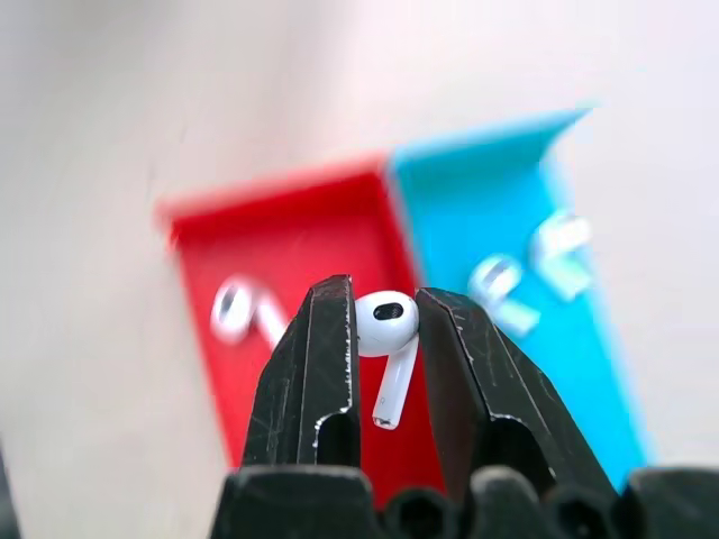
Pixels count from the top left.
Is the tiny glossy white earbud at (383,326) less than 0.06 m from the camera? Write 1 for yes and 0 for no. 0
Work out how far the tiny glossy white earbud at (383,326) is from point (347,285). 0.014 m
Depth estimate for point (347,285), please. 0.090 m
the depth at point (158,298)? 0.159 m
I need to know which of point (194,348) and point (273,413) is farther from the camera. point (194,348)
